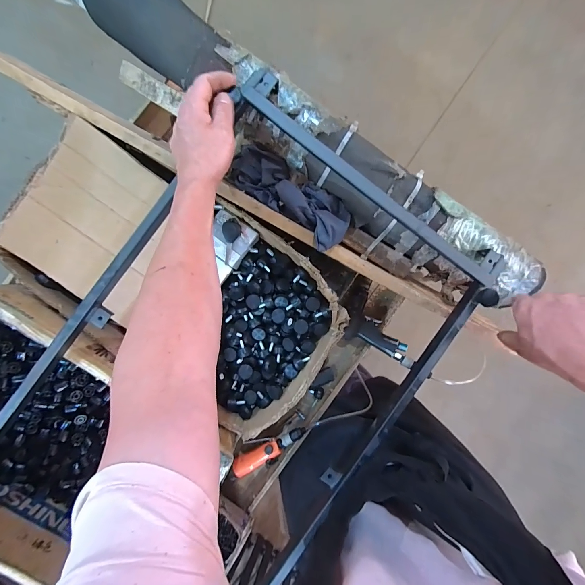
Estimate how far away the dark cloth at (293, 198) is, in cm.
51.2
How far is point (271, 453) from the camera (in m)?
0.689
